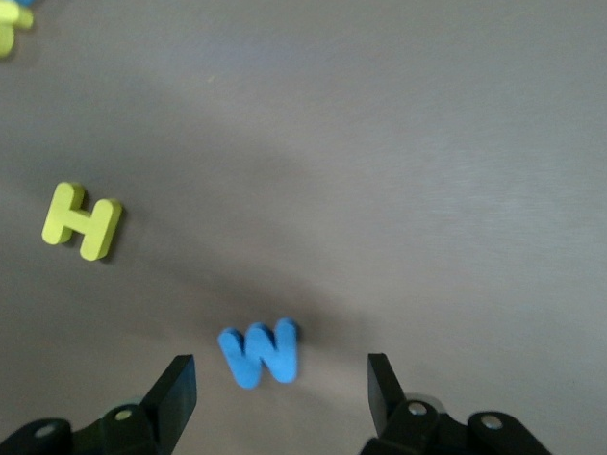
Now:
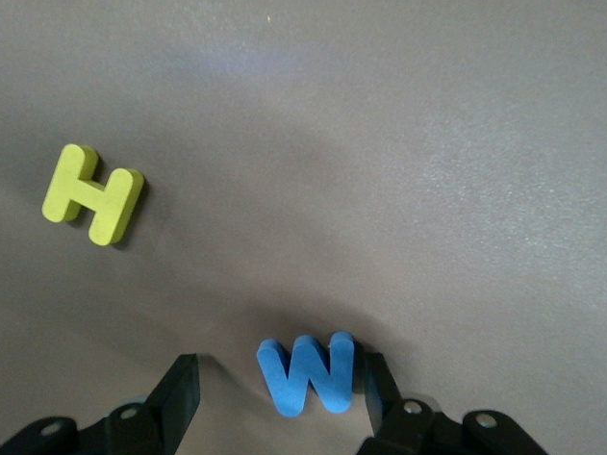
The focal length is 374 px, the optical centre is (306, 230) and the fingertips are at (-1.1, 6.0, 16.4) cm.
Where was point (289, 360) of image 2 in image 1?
[244, 343]
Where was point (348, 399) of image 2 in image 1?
[293, 371]
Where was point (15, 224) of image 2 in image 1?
[20, 247]
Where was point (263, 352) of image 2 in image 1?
[223, 338]
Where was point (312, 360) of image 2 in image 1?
[262, 342]
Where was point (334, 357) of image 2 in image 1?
[280, 338]
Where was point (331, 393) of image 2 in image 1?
[279, 367]
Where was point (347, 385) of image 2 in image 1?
[292, 360]
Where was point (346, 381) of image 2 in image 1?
[291, 357]
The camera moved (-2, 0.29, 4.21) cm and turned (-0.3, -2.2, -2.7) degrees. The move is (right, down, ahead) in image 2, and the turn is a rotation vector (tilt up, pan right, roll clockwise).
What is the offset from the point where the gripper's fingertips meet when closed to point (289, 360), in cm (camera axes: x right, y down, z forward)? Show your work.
In image 1: (244, 343)
Lens distortion: small
Corrected for the turn = (244, 343) rotated by (0.3, 2.2, 2.7) degrees = (254, 338)
Shift in x = 254 - 289 = -35 px
Pixels from centre = 254 - 306 = -52 px
Depth = (focal length * move right - pixels from centre * move ahead) / shift = (374 * (-2) - (-52) * 4.21) / (-35) = (-748 - (-218.92)) / (-35) = -529.08 / (-35) = 15.1 cm
Right of the camera = (x - centre x) * depth / focal length = (289 - 306) * 15.1 / 374 = -0.7 cm
Down from the camera = (y - centre y) * depth / focal length = (360 - 230) * 15.1 / 374 = 5.2 cm
From the fingertips = (right, down, depth) - fingertips = (-0.7, 5.2, 15.1) - (-1.1, 6.0, 16.4) = (0.4, -0.8, -1.3) cm
If I closed now, would that point be between the fingertips? yes
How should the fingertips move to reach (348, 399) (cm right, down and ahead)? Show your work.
In image 1: (293, 371)
Lens distortion: small
Corrected for the turn = (293, 371) rotated by (0.3, 2.2, 2.7) degrees = (301, 368)
Shift in x = 301 - 348 = -47 px
Pixels from centre = 301 - 306 = -5 px
Depth = (focal length * move right - pixels from centre * move ahead) / shift = (374 * (-2) - (-5) * 4.21) / (-47) = (-748 - (-21.05)) / (-47) = -726.95 / (-47) = 15.5 cm
Right of the camera = (x - centre x) * depth / focal length = (348 - 306) * 15.5 / 374 = 1.7 cm
Down from the camera = (y - centre y) * depth / focal length = (399 - 230) * 15.5 / 374 = 7.0 cm
From the fingertips = (right, down, depth) - fingertips = (1.7, 7.0, 15.5) - (-1.1, 6.0, 16.4) = (2.8, 1.0, -0.9) cm
If I closed now, would that point be between the fingertips? maybe
